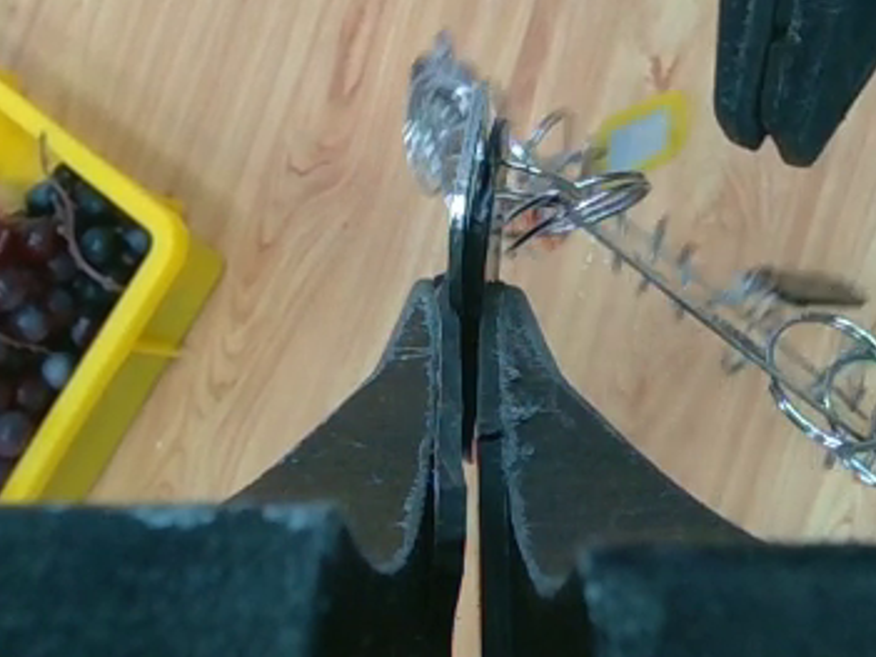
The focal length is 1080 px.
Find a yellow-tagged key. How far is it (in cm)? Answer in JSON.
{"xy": [642, 133], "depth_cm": 47.1}
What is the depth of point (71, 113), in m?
0.607
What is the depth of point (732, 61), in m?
0.142
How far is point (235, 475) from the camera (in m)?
0.512
